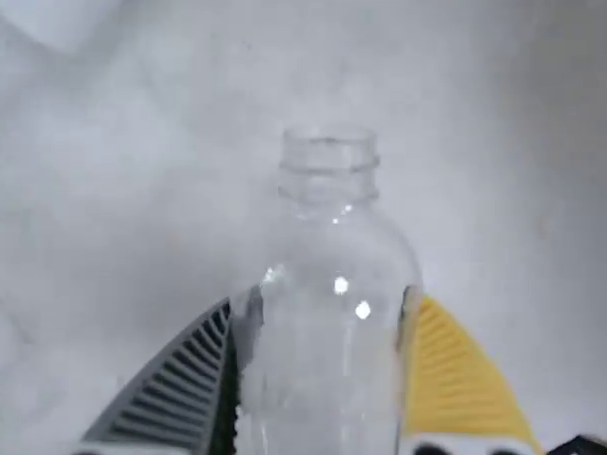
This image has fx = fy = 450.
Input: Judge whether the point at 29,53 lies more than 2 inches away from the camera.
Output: Yes
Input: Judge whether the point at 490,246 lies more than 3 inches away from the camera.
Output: Yes
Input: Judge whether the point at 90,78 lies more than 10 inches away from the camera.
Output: No
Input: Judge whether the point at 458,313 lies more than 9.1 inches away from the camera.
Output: No
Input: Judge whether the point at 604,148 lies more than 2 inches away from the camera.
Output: Yes
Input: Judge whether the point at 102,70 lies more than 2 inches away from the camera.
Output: Yes
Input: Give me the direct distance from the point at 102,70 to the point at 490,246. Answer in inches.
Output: 4.6
